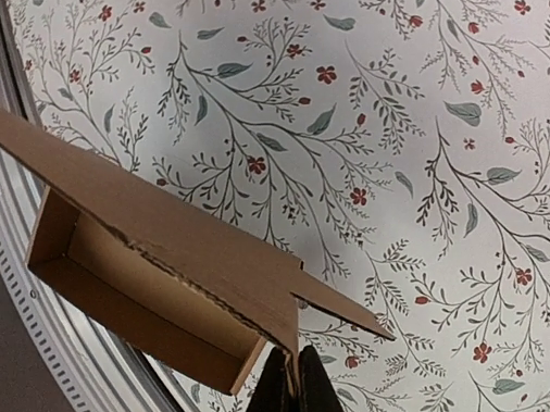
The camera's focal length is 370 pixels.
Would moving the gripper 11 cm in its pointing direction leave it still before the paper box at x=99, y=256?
Yes
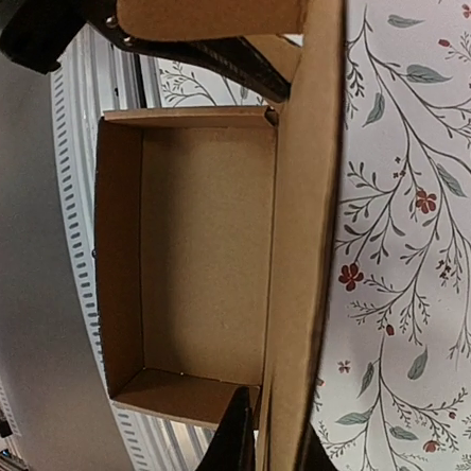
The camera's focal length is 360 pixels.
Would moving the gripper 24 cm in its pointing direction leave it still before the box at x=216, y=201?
No
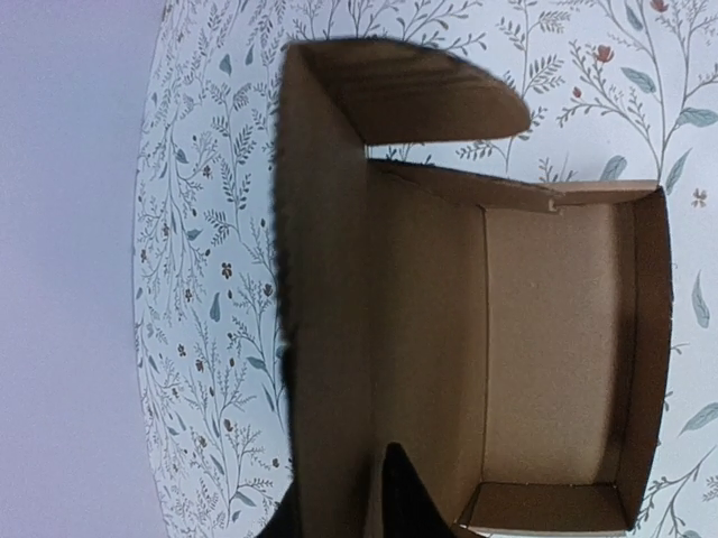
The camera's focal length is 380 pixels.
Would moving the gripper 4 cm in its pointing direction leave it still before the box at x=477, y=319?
Yes
